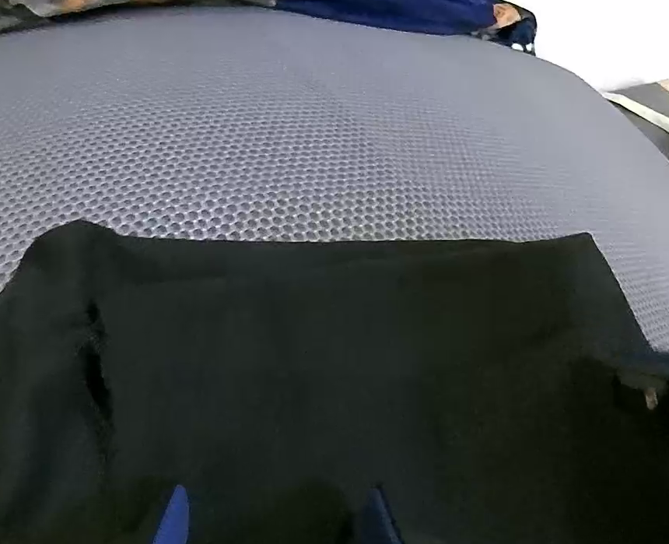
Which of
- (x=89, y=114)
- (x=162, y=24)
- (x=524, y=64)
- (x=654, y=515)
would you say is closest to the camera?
(x=654, y=515)

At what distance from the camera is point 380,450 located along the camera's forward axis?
145 millimetres

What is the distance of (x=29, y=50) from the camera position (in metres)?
0.28

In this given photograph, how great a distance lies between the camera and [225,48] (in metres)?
0.32

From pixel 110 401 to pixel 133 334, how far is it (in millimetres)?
24

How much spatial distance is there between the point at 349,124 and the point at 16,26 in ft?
0.97

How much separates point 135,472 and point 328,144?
20.1cm

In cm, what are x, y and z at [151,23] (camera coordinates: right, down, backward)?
(-13.9, -21.2, -33.6)

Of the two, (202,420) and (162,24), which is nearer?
(202,420)

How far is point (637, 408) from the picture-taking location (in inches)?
5.87

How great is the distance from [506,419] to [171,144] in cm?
20.0

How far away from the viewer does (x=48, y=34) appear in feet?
0.99

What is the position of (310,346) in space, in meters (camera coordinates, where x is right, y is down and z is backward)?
(-0.008, 0.025, -0.161)

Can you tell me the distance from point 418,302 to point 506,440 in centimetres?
6.4

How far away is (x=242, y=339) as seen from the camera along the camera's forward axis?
0.15 metres

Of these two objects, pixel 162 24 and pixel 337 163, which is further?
pixel 162 24

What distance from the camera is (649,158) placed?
0.47 metres

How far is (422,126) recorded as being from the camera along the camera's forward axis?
312 millimetres

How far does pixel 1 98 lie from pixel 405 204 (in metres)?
0.25

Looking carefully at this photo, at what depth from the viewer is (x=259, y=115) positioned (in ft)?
0.87

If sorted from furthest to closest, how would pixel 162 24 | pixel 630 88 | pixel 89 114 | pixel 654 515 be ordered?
pixel 630 88 → pixel 162 24 → pixel 89 114 → pixel 654 515

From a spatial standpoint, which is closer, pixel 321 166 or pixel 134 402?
pixel 134 402

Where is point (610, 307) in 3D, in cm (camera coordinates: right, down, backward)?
(15.2, 1.2, -23.2)
